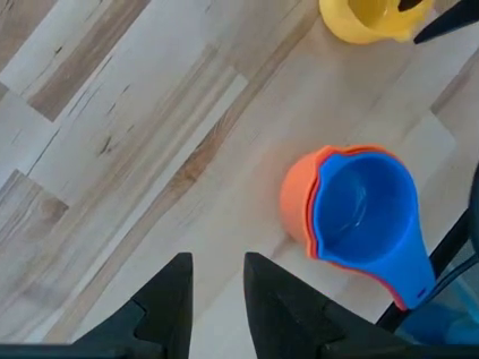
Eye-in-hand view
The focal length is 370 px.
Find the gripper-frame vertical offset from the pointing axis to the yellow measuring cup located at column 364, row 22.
89 millimetres up

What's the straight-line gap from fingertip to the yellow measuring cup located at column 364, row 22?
229 millimetres

